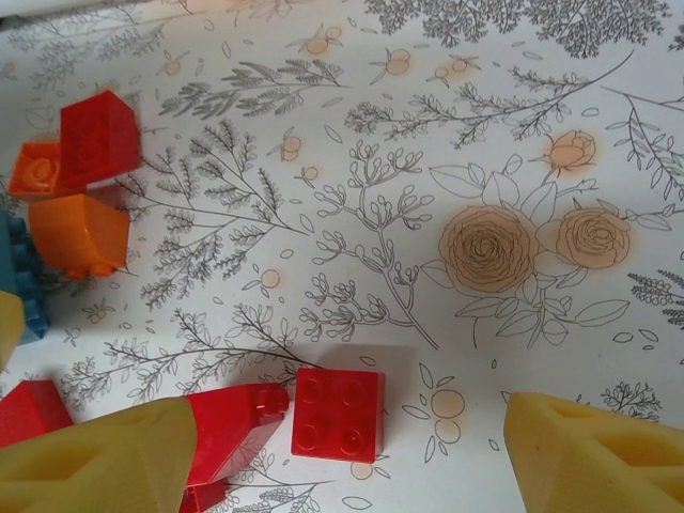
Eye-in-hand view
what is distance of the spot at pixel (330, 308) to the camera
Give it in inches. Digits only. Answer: 7.3
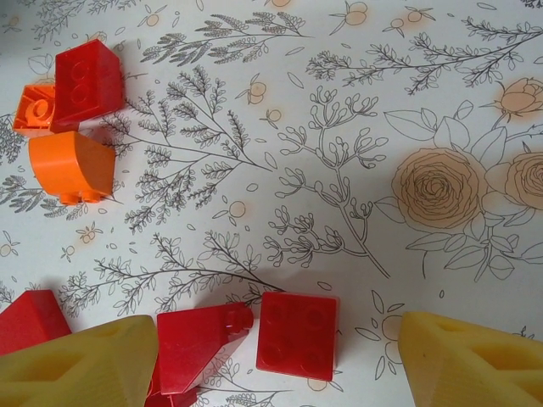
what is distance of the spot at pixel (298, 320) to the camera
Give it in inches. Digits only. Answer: 5.3
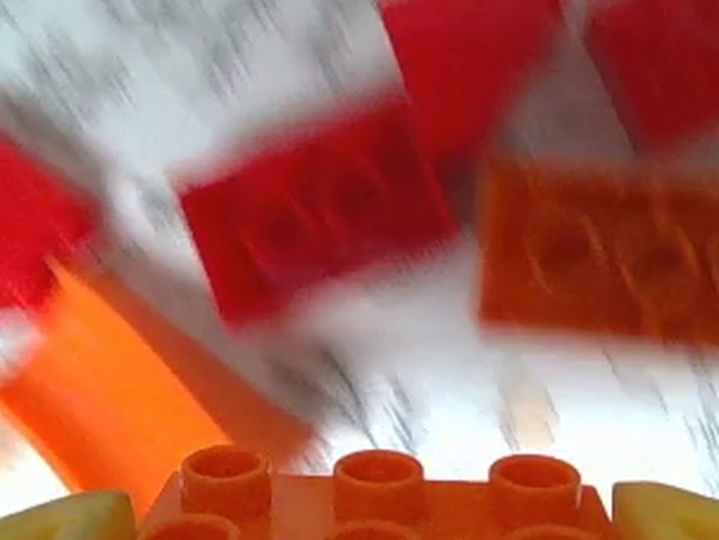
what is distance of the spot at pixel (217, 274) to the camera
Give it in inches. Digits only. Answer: 7.0
